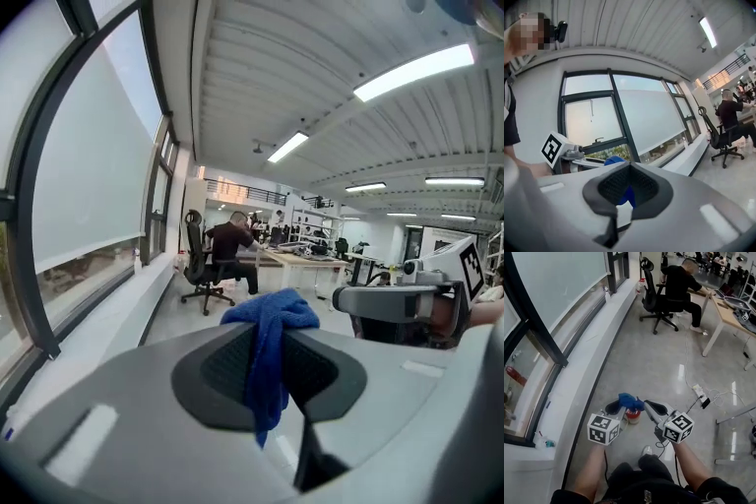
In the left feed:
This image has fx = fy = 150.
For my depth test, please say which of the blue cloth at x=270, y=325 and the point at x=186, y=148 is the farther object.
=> The point at x=186, y=148
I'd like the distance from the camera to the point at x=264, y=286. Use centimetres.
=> Approximately 269.1 centimetres
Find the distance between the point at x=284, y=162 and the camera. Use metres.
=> Approximately 3.469 metres
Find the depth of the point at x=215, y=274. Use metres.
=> Approximately 1.665 metres
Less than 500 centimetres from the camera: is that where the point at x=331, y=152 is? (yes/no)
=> Yes
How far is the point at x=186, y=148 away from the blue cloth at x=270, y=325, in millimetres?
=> Approximately 3508 millimetres
